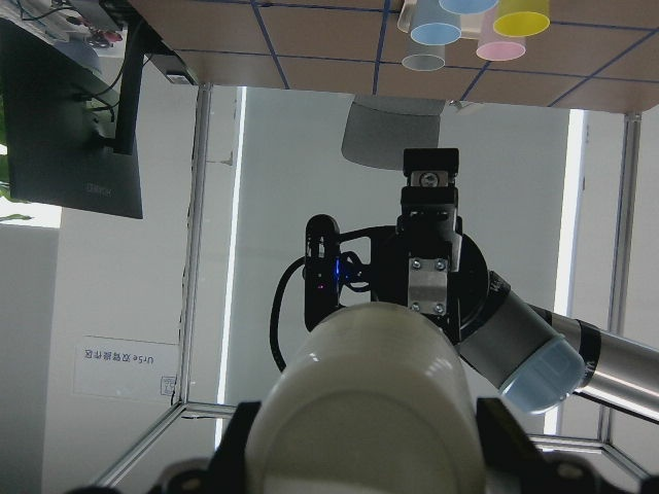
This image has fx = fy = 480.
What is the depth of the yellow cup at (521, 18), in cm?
63.4
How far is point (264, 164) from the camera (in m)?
2.47
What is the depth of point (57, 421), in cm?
248.3
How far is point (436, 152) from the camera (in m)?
0.24
